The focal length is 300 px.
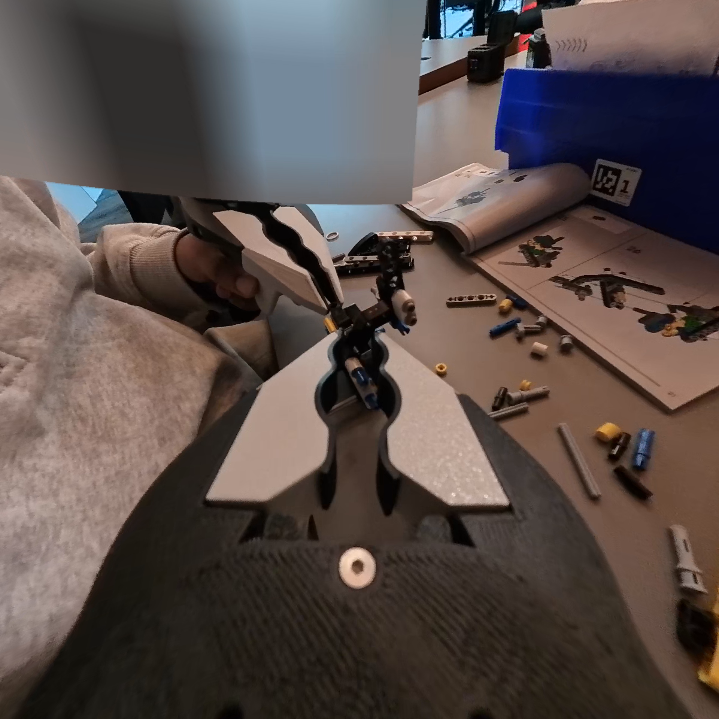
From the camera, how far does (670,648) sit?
0.11 metres

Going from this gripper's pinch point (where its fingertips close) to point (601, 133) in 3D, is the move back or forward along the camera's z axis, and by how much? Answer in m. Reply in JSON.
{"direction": "forward", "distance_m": 0.092}

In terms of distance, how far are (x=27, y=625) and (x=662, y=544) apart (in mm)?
255

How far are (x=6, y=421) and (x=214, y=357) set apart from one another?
0.11 m

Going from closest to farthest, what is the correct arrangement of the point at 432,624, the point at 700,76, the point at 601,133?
the point at 432,624, the point at 700,76, the point at 601,133

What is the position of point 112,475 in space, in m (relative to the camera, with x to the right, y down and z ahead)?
(-0.127, 0.060, 0.155)

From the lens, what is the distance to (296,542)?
0.05m

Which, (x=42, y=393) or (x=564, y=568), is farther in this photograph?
(x=42, y=393)

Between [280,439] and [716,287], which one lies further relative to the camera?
[716,287]

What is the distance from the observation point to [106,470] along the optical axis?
15.5 cm

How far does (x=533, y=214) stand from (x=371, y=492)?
276 millimetres

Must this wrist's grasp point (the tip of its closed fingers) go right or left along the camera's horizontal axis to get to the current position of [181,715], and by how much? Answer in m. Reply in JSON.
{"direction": "left", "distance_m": 0.022}

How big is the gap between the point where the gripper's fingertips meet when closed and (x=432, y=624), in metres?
0.12

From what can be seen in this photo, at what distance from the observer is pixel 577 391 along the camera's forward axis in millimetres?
184

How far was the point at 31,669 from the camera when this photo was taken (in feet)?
0.35

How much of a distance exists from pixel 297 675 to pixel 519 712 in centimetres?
2.8

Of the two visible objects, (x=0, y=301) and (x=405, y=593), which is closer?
(x=405, y=593)

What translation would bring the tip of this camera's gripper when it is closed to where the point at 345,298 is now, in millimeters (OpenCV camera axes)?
(-14, -46, 145)

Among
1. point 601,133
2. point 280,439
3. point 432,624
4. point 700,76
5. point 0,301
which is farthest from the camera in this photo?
point 601,133

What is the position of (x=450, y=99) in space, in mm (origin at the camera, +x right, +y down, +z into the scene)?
(184, -526, 610)

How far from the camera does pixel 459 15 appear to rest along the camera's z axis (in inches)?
134.47

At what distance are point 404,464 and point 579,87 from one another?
1.109 feet

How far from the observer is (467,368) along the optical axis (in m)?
0.21

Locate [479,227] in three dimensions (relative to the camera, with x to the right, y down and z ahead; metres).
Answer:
(0.107, -0.118, 0.270)

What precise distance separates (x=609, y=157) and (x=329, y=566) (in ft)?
1.15

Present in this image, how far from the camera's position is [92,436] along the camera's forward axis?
0.530 feet

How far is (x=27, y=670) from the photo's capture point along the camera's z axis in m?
0.11
